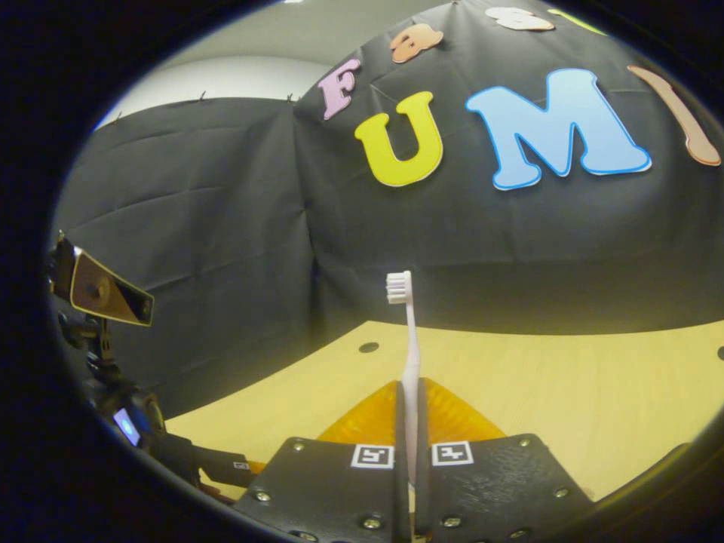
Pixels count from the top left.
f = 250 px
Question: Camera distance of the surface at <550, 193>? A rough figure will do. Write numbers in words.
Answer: thirteen inches

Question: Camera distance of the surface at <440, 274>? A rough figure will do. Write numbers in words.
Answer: twenty-five inches

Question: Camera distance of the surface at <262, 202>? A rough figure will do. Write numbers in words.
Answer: thirty-six inches

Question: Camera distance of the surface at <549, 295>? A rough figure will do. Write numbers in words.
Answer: sixteen inches

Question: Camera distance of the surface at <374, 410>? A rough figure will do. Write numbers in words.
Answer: four inches

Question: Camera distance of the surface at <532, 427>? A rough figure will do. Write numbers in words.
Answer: eight inches

